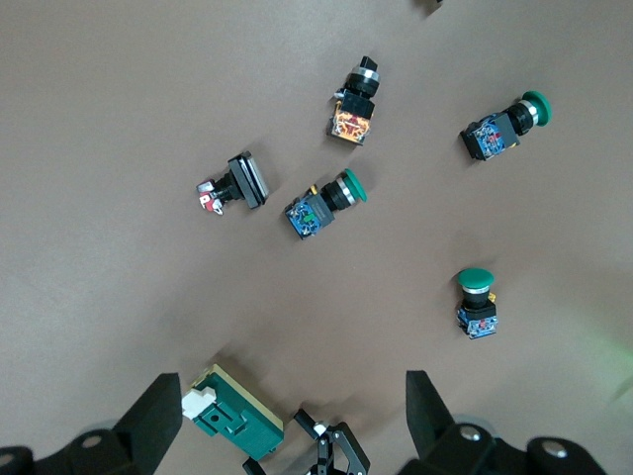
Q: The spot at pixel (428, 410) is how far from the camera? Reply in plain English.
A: Roughly 120 millimetres.
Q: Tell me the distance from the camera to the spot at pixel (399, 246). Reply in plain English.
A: Approximately 436 millimetres.
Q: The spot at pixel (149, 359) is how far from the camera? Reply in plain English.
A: 446 millimetres, roughly.
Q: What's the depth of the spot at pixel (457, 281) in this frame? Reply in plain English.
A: Around 458 millimetres.
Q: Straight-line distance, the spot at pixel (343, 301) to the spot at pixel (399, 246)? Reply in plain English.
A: About 90 millimetres, straight-line.
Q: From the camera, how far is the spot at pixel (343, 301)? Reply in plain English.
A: The camera is 450 millimetres from the spot at pixel (343, 301).
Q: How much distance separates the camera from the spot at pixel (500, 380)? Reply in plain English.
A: Its depth is about 513 millimetres.
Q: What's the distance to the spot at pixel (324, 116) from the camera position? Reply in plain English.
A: Around 382 millimetres.
